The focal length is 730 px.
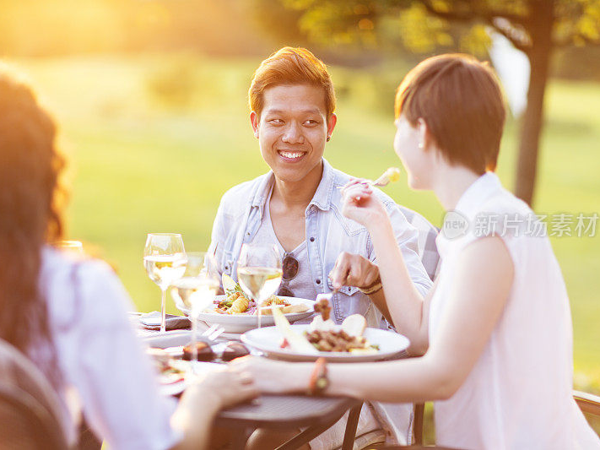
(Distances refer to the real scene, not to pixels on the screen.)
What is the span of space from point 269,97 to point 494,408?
192 cm

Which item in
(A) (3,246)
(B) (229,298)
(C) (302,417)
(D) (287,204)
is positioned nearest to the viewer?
(A) (3,246)

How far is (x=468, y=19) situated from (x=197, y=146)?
20.7 metres

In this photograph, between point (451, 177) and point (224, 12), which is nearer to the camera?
point (451, 177)

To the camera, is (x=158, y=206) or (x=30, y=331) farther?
(x=158, y=206)

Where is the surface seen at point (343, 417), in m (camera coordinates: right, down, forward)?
(0.17, 0.77, 2.95)

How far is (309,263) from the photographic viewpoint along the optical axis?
3329mm

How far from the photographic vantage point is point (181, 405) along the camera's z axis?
170 centimetres

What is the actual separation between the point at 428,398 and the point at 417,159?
2.33 ft

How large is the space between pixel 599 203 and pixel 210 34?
40.4 ft

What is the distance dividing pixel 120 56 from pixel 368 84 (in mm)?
7252

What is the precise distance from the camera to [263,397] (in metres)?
1.90

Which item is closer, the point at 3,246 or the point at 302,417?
the point at 3,246

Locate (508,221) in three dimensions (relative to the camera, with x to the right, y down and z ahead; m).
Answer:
(0.58, -0.01, 2.03)

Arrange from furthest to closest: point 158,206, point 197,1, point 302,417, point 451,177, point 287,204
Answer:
point 158,206
point 197,1
point 287,204
point 451,177
point 302,417

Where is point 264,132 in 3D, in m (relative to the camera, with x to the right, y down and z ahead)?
(-0.17, -0.44, 3.48)

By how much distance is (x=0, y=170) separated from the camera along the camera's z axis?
4.71ft

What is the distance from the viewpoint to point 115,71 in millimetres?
21261

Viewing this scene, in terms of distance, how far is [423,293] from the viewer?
9.52 feet

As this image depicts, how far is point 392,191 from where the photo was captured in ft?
68.7

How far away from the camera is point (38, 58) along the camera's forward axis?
17.7 metres

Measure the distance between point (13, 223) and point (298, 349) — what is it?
100 centimetres

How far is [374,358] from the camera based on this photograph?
2.13 meters
